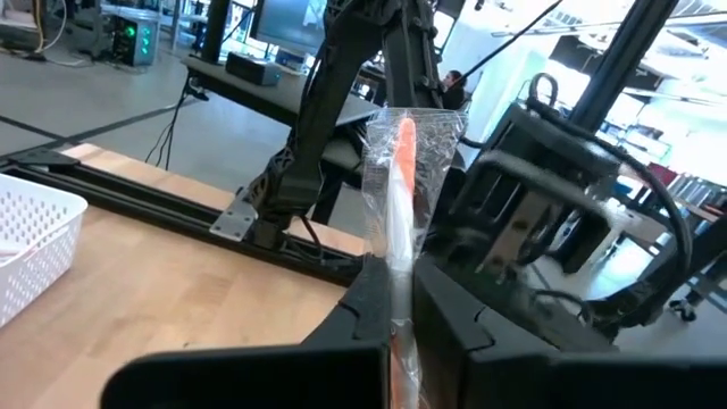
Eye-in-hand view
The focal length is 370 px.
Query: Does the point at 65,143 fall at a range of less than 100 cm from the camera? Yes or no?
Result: No
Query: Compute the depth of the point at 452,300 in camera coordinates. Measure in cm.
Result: It's about 7.8 cm away.
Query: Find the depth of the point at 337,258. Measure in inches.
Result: About 24.5 in.
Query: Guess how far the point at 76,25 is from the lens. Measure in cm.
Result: It's 368.6 cm away.
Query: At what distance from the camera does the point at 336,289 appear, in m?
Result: About 0.578 m.
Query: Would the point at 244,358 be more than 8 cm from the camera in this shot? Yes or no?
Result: No
